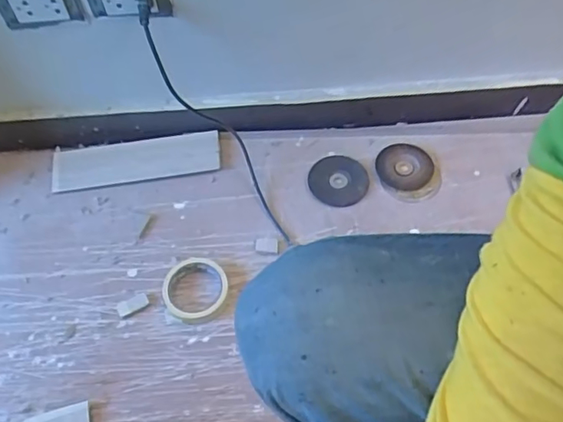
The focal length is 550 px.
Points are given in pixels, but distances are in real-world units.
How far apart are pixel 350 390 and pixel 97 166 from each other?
0.760 m

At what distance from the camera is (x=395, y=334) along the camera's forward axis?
30.8 centimetres

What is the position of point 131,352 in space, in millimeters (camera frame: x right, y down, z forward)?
(-218, 206, 804)

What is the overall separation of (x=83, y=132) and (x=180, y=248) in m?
0.308

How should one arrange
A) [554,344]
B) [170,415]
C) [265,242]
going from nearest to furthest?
[554,344] < [170,415] < [265,242]

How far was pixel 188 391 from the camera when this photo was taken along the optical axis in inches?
30.07

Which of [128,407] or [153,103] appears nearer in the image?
[128,407]

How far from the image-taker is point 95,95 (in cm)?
94.3

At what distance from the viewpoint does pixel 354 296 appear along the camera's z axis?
31.4 centimetres

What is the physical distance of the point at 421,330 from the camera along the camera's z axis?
31.3cm

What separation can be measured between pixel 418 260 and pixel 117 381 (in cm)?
58.3

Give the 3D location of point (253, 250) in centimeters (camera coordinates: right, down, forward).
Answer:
(-4.5, 6.2, 87.1)

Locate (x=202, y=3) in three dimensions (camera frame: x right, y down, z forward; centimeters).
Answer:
(-11.4, -29.9, 79.4)

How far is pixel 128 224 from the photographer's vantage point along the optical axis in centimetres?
91.5

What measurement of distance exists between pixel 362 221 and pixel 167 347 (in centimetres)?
36.8

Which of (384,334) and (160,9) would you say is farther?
(160,9)

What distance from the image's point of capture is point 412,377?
0.307 metres

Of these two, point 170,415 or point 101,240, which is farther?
point 101,240

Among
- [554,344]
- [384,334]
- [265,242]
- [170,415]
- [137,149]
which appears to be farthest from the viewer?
[137,149]

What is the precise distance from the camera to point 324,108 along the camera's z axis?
0.942 meters

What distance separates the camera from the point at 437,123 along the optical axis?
39.23 inches

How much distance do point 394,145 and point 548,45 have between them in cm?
29.5

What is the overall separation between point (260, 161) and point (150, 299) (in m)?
0.303
